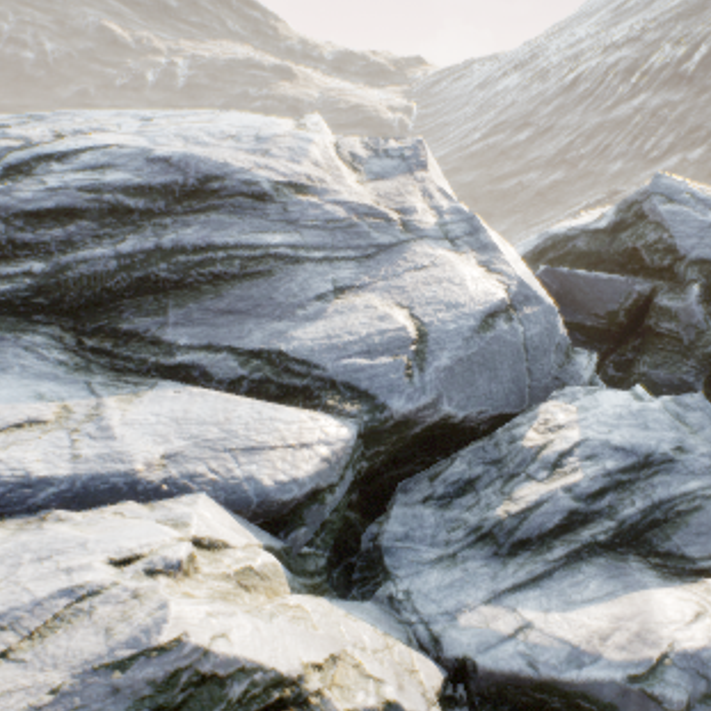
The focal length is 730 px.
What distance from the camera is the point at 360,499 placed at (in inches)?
448

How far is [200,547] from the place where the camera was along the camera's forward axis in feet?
23.4

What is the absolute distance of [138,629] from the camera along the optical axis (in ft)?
18.0

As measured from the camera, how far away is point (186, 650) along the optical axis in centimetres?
543

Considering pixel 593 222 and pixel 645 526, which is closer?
pixel 645 526

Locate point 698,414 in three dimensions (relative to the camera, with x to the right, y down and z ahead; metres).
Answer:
(5.88, 1.02, 11.80)

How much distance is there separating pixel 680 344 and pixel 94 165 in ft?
41.4

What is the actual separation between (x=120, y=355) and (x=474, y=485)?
589 cm

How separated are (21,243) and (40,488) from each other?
244 inches

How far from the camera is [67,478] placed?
8.51 metres

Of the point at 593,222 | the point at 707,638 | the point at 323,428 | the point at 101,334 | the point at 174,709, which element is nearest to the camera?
the point at 174,709

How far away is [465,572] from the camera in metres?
9.67

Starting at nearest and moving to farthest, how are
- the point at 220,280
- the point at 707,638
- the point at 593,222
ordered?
1. the point at 707,638
2. the point at 220,280
3. the point at 593,222

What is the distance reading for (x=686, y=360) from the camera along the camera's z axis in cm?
1516

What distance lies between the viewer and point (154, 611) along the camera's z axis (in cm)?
568

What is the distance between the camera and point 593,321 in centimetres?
1686

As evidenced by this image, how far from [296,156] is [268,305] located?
4844 millimetres

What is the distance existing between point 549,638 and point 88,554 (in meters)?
5.00

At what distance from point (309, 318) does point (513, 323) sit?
3529 mm

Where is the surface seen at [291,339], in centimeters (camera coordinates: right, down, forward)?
(-93, -25, 1179)

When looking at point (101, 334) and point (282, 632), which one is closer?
point (282, 632)

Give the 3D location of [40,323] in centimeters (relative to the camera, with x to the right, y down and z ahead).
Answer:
(-490, -51, 1251)

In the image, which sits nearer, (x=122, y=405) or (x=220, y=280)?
(x=122, y=405)
